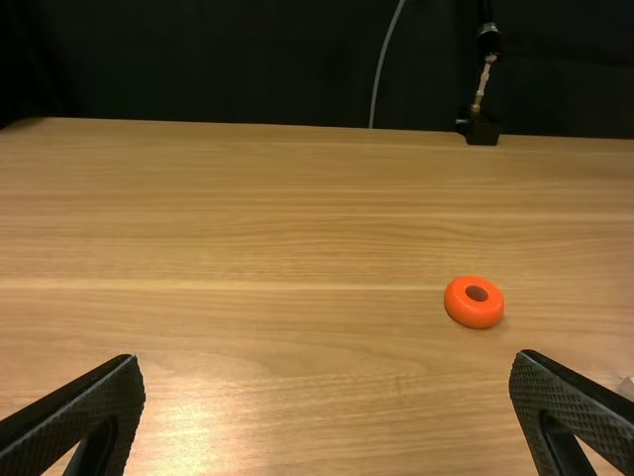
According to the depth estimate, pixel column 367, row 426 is 0.221 metres from the camera.
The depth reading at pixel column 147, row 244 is 0.342 metres.
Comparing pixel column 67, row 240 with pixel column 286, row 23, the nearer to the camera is pixel column 67, row 240.
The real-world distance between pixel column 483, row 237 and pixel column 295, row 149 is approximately 0.267 metres.
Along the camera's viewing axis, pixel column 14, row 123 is 0.539 metres out.
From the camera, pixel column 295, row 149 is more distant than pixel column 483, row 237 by 0.140 metres.
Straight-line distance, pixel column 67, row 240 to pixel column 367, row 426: 0.297 metres.
